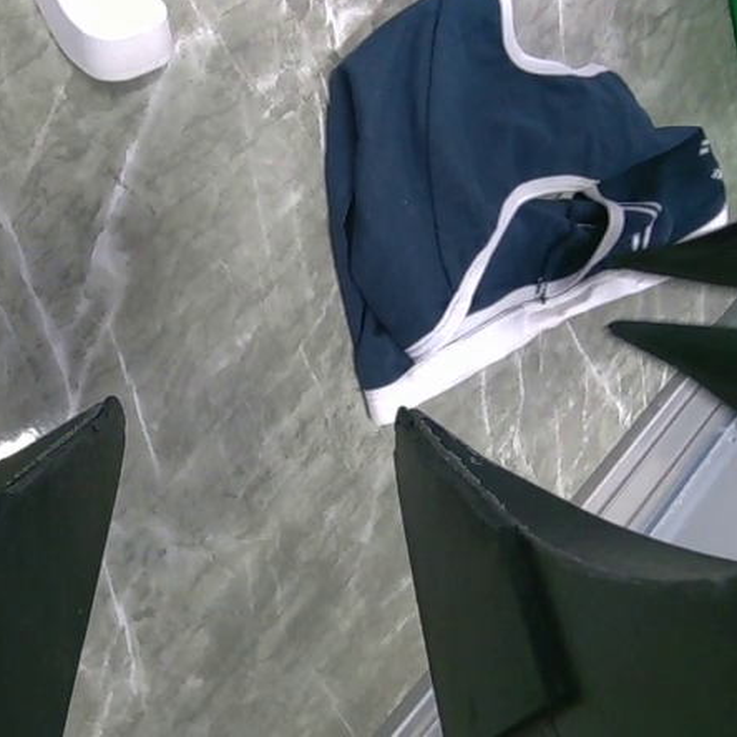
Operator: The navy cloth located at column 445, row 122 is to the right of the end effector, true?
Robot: Yes
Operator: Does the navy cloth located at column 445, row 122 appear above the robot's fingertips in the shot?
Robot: Yes
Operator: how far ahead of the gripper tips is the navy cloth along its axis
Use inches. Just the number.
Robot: 6.3
